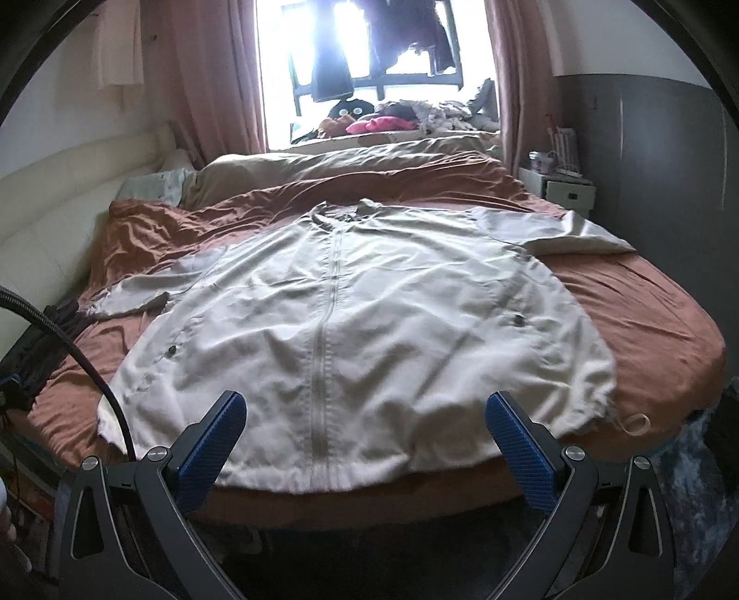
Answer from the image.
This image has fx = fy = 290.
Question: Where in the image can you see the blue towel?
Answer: I don't see any blue towel in this image.

Question: Where in the image do you see a white nightstand, and how far from the camera (in cm)?
Answer: column 561, row 192, 116 centimeters

Question: depth of the zip
No need to be exact.
Answer: It's roughly 30 centimeters from the lens.

Question: How much distance separates the camera from the surface at column 553, row 454? No need to be exact.
Answer: 6 centimeters or so.

